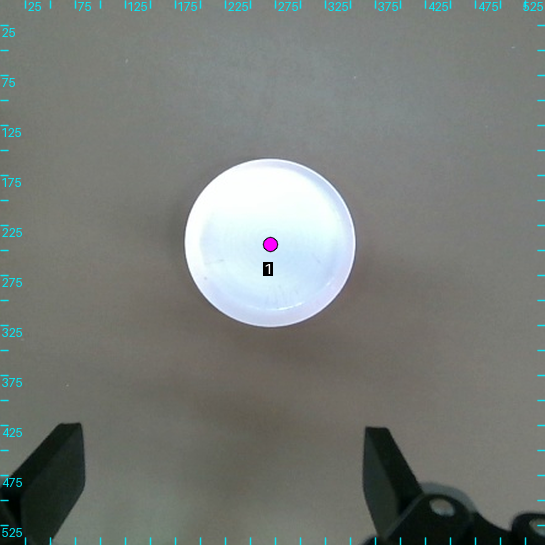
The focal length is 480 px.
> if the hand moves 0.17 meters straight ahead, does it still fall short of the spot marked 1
yes
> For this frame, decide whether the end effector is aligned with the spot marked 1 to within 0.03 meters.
no
